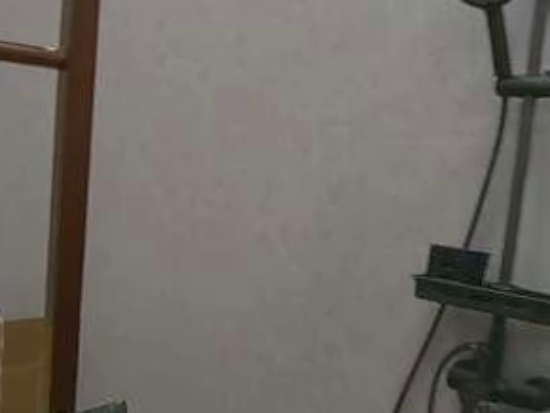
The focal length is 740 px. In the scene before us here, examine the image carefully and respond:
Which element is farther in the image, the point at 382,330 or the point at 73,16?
the point at 382,330

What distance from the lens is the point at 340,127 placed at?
1.565 metres

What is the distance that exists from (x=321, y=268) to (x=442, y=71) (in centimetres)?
47.5

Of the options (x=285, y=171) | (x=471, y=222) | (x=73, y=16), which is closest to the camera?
(x=73, y=16)

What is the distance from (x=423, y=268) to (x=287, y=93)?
0.505 meters

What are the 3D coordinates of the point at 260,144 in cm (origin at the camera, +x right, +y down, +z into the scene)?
(-3.2, -13.9, 170.7)

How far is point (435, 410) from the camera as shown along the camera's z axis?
1.404m

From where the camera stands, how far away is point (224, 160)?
177.9 centimetres

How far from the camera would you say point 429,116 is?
4.701 feet

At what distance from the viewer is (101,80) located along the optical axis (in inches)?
82.38

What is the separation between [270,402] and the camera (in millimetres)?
1669

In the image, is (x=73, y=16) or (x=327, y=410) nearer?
(x=73, y=16)

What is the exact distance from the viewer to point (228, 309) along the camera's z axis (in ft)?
5.777

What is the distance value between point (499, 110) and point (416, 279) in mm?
341

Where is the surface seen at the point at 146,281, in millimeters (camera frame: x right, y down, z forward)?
(-336, 198, 1951)

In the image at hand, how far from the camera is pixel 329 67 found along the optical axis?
62.68 inches

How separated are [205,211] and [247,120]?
9.82 inches
